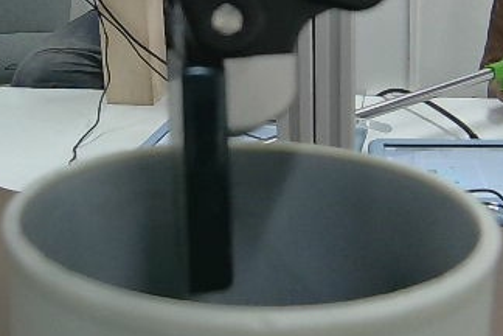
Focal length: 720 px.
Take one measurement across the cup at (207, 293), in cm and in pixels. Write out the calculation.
True size ≈ 7.5 cm
Endpoints: (11, 293), (491, 293)
Size in pixels = 491 − 11 = 480 px
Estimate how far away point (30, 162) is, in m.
1.069
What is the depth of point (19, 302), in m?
0.112
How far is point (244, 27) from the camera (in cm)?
11.2
